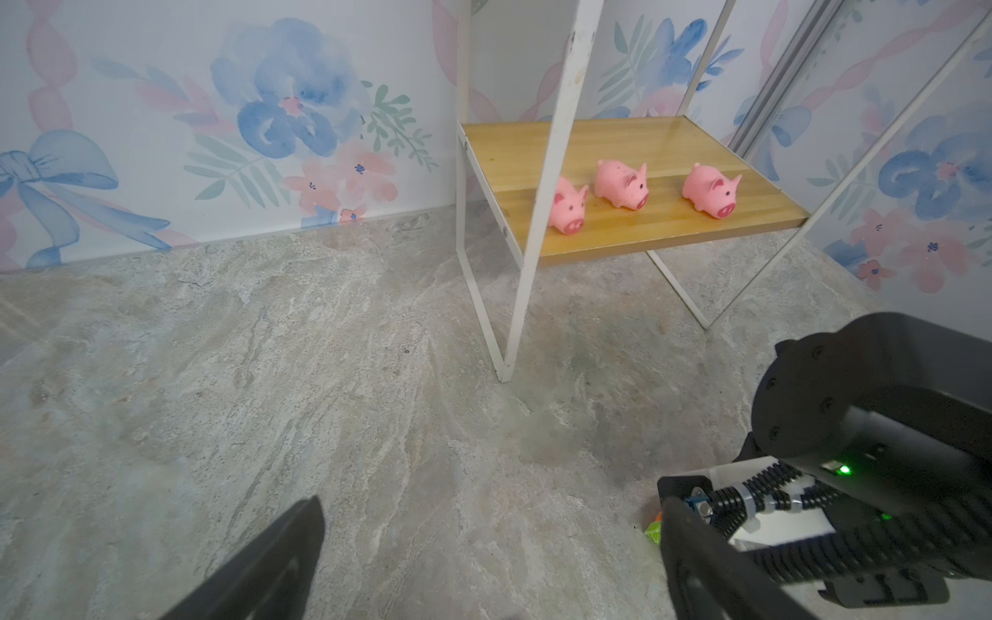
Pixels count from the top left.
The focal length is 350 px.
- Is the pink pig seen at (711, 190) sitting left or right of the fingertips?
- Hmm, right.
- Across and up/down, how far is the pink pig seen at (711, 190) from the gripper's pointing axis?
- The gripper should go 19.1 centimetres right and 4.6 centimetres up.
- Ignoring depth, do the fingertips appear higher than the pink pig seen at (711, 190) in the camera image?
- No.
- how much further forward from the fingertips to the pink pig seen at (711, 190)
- 24.1 centimetres.
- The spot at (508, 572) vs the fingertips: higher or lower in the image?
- The spot at (508, 572) is lower in the image.
